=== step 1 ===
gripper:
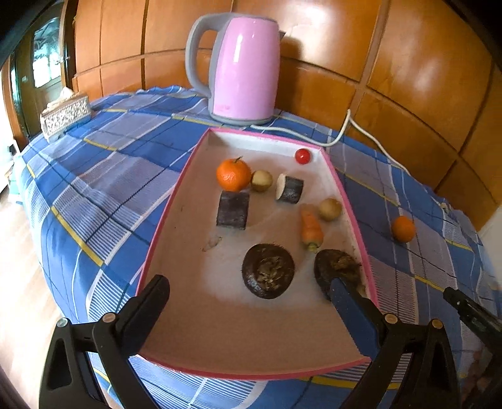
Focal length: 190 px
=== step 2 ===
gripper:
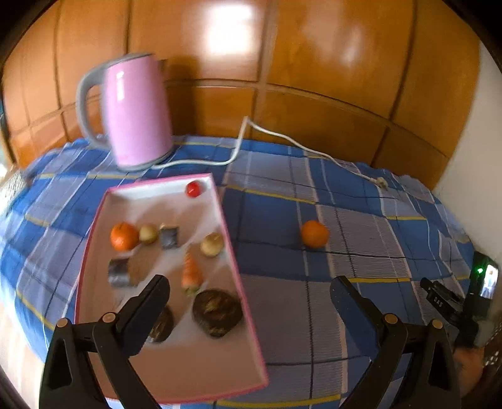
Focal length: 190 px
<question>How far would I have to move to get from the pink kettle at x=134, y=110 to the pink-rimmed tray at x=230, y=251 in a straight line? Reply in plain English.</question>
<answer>The pink-rimmed tray at x=230, y=251 lies at a distance from the pink kettle at x=134, y=110 of about 0.309 m.</answer>
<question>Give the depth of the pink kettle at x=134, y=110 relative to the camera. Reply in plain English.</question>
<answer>The estimated depth of the pink kettle at x=134, y=110 from the camera is 0.268 m.</answer>
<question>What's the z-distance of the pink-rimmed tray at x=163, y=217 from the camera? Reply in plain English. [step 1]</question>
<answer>The pink-rimmed tray at x=163, y=217 sits 0.154 m from the camera.</answer>
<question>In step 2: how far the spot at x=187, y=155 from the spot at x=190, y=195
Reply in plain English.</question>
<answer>The vector from the spot at x=187, y=155 to the spot at x=190, y=195 has a length of 0.155 m.</answer>
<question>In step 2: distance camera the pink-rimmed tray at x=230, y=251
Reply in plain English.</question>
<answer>The depth at the pink-rimmed tray at x=230, y=251 is 0.207 m.</answer>
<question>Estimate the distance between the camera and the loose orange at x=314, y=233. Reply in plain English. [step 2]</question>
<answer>The camera sees the loose orange at x=314, y=233 at a depth of 0.250 m.</answer>
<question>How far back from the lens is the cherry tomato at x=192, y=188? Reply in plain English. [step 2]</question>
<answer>The camera is separated from the cherry tomato at x=192, y=188 by 0.292 m.</answer>
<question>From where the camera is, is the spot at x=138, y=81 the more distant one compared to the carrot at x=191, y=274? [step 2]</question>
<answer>yes</answer>
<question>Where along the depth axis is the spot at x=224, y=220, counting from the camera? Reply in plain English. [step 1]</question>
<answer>Relative to the camera, the spot at x=224, y=220 sits at a depth of 0.169 m.</answer>
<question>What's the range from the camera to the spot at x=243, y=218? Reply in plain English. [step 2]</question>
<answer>Seen from the camera, the spot at x=243, y=218 lies at a depth of 0.292 m.</answer>
